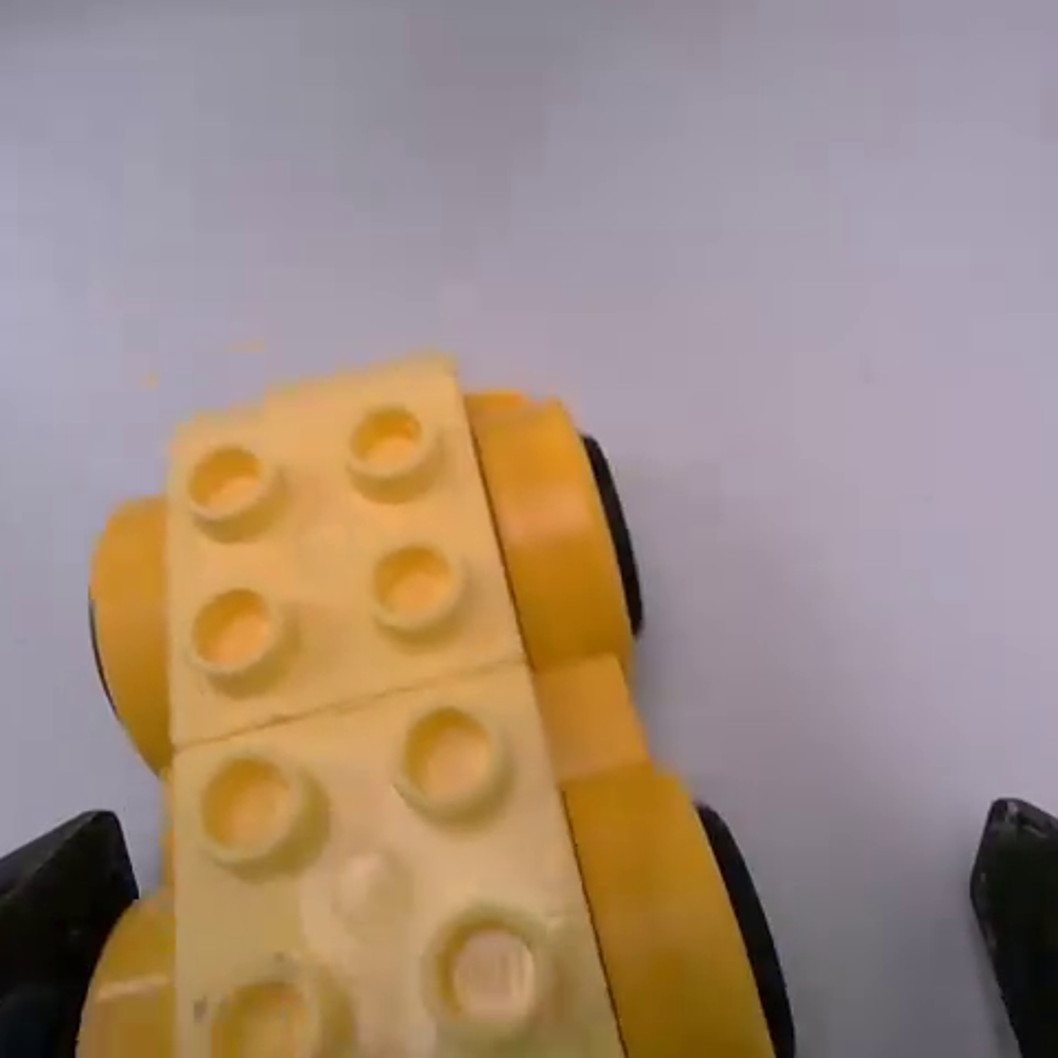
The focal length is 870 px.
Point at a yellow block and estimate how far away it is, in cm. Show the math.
Location: (666, 931)
Edges: (598, 937), (729, 904)
Size in pixels = √((729 - 598)² + (937 - 904)²) = 135 px
Physical size ≈ 1.1 cm
Distance from the camera = focal length · physical size / size in pixels = 870 · 1.1 / 135 = 7.1 cm
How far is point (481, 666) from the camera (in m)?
0.077
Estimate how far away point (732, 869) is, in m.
0.078
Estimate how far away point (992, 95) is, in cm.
17.2
